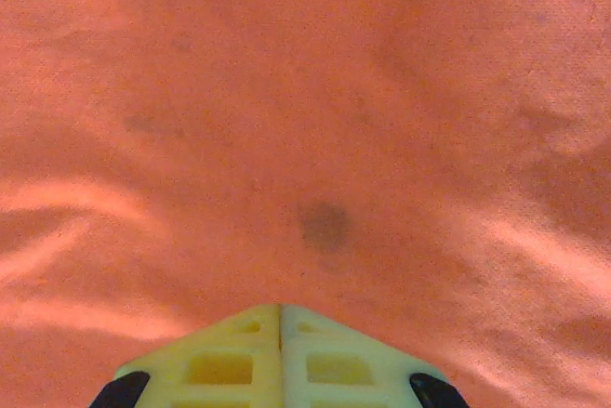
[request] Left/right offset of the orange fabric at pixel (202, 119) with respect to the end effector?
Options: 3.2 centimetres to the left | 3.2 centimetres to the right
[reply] 3.2 centimetres to the left
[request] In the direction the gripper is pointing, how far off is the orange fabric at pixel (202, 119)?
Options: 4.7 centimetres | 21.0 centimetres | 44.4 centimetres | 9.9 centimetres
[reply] 9.9 centimetres
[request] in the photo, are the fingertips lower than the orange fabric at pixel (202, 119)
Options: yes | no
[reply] yes
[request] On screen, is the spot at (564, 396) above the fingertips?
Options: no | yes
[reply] no
